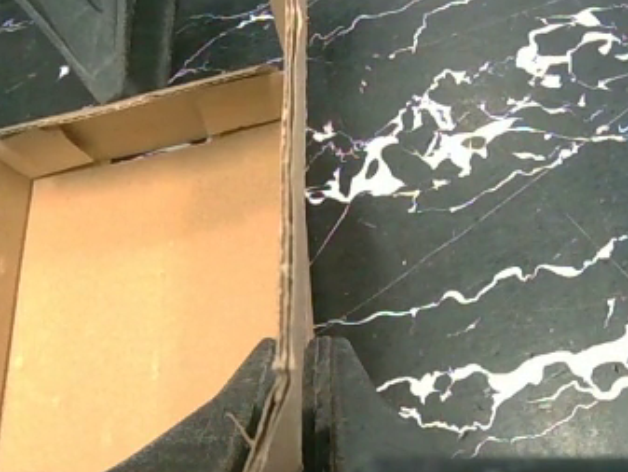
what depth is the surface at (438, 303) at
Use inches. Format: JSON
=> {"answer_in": 10.9}
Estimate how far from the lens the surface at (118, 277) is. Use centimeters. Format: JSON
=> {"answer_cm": 30.2}
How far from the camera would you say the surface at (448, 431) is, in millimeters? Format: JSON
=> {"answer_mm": 257}
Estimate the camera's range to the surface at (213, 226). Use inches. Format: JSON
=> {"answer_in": 11.8}
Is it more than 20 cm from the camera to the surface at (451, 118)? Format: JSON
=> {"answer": true}
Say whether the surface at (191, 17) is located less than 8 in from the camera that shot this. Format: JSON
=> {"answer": false}
